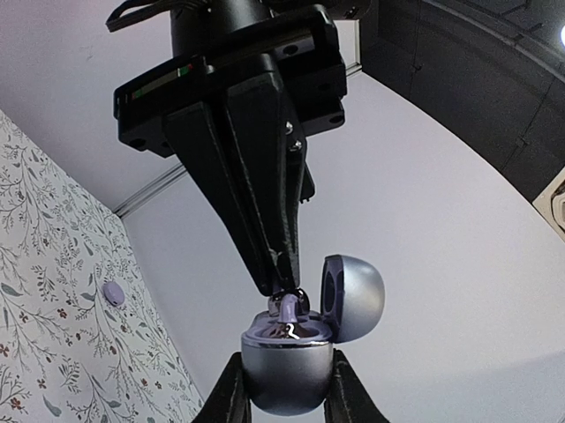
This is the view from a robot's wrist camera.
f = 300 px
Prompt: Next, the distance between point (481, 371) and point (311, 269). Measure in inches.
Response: They're about 18.1 inches apart.

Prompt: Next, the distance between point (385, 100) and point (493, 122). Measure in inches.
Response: They're about 96.4 inches apart.

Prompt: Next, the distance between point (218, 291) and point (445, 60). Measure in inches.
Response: They're about 122.8 inches apart.

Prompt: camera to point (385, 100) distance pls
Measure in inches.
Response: I'd estimate 34.9 inches.

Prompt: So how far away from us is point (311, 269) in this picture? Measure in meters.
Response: Maybe 0.669 meters.

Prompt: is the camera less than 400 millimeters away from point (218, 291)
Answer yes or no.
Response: no

